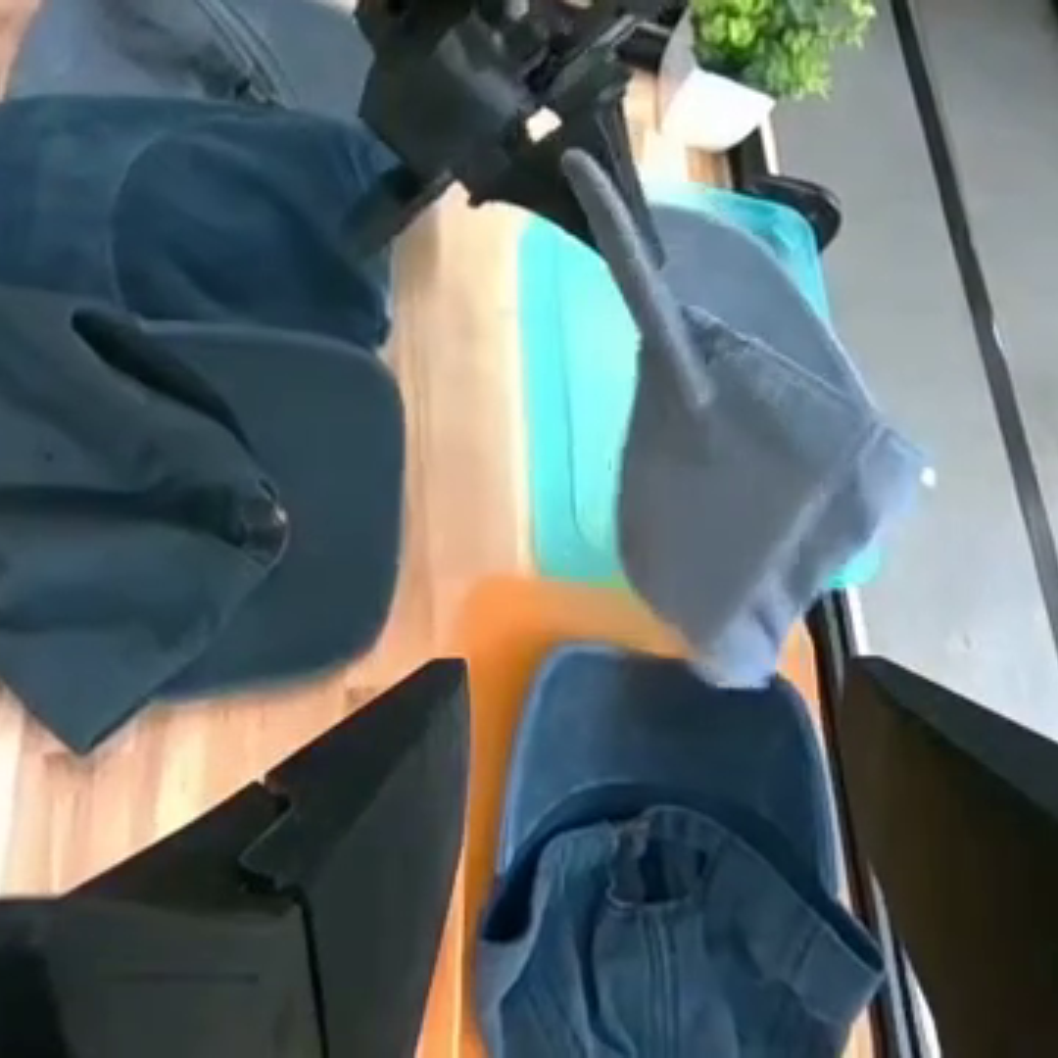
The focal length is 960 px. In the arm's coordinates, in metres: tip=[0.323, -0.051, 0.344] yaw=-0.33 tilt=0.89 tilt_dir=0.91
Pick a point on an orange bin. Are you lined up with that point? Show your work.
Orange bin: pixel (480, 630)
Where the gripper would land if lowered straight down: (298, 922)
Gap right in the image ~ 0.072 m
Gap up in the image ~ 0.142 m
Image right, in the arm's axes = (cos(yaw), sin(yaw)) = (cos(-0.33), sin(-0.33)) = (0.946, -0.324)
Image up, in the arm's axes = (-sin(yaw), cos(yaw)) = (0.324, 0.946)
Move = gap right * image right + gap up * image up = 0.072 * (0.946, -0.324) + 0.142 * (0.324, 0.946) = (0.114, 0.111) m
Goal = tip + move = (0.323, -0.051) + (0.114, 0.111) = (0.437, 0.060) m
Length of the move = sqrt(0.114**2 + 0.111**2) = 0.159 m
Lined up (within 0.02 m)? 0.159 >= 0.02, so no
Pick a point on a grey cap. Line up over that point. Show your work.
Grey cap: pixel (756, 486)
Where the gripper would land if lowered straight down: (298, 922)
Gap right in the image ~ 0.111 m
Gap up in the image ~ 0.128 m
Image right, in the arm's axes = (cos(yaw), sin(yaw)) = (cos(-0.33), sin(-0.33)) = (0.946, -0.324)
Image up, in the arm's axes = (-sin(yaw), cos(yaw)) = (0.324, 0.946)
Move = gap right * image right + gap up * image up = 0.111 * (0.946, -0.324) + 0.128 * (0.324, 0.946) = (0.146, 0.085) m
Goal = tip + move = (0.323, -0.051) + (0.146, 0.085) = (0.469, 0.034) m
Length of the move = sqrt(0.146**2 + 0.085**2) = 0.169 m
Already lined up (within 0.02 m)? 0.169 >= 0.02, so no
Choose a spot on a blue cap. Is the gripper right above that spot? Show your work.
Blue cap: pixel (653, 839)
Where the gripper would land if lowered straight down: (298, 922)
Gap right in the image ~ 0.145 m
Gap up in the image ~ 0.037 m
Image right, in the arm's axes = (cos(yaw), sin(yaw)) = (cos(-0.33), sin(-0.33)) = (0.946, -0.324)
Image up, in the arm's axes = (-sin(yaw), cos(yaw)) = (0.324, 0.946)
Move = gap right * image right + gap up * image up = 0.145 * (0.946, -0.324) + 0.037 * (0.324, 0.946) = (0.149, -0.012) m
Goal = tip + move = (0.323, -0.051) + (0.149, -0.012) = (0.472, -0.063) m
Length of the move = sqrt(0.149**2 + (-0.012)**2) = 0.149 m
Lined up (within 0.02 m)? 0.149 >= 0.02, so no
